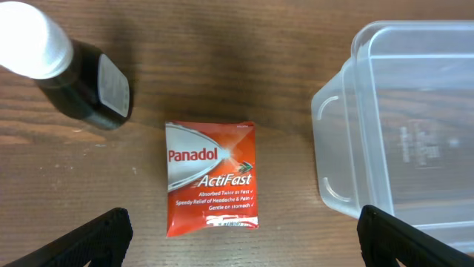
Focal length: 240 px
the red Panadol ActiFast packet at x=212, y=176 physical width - 6.5 centimetres
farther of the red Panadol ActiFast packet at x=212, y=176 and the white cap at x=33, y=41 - The red Panadol ActiFast packet
